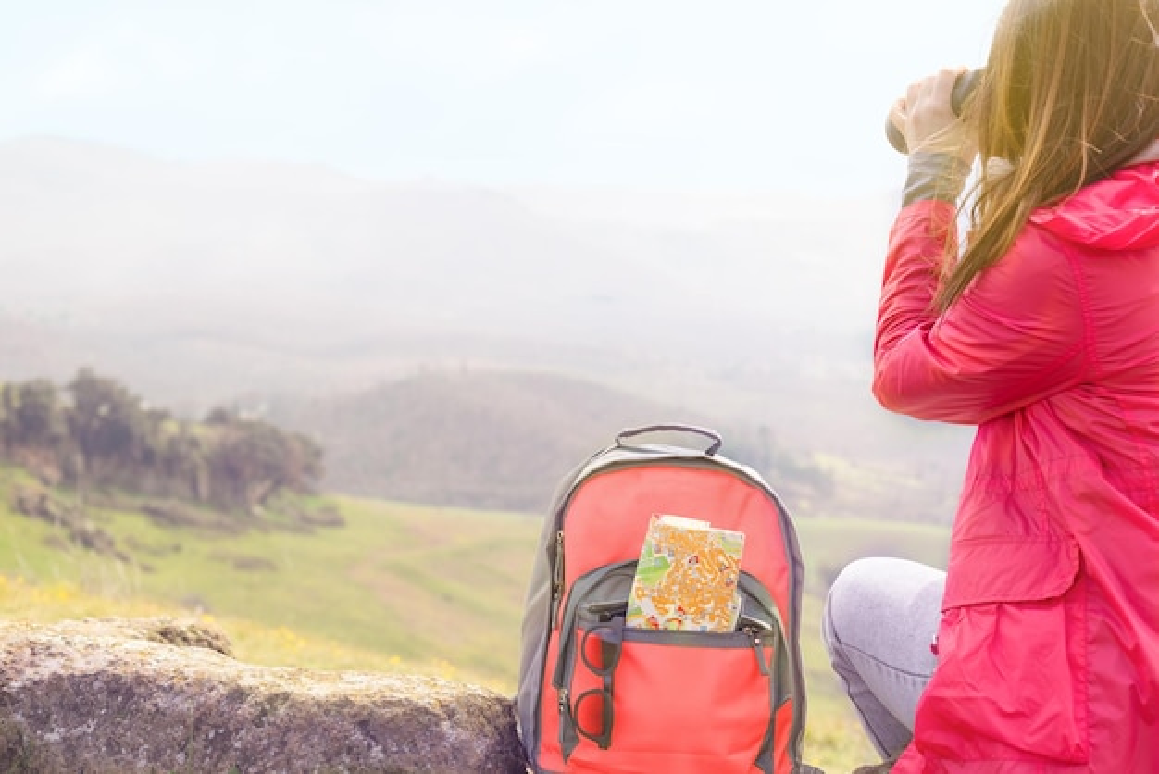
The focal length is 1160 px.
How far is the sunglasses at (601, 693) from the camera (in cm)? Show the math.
Endpoints: (611, 621), (600, 749)
True span ≈ 32.7 cm
Apparent span = sqrt((611 - 600)^2 + (749 - 621)^2) = 128 px
Depth = focal length * true span / apparent span = 1160 * 32.7 / 128 = 296.3 cm
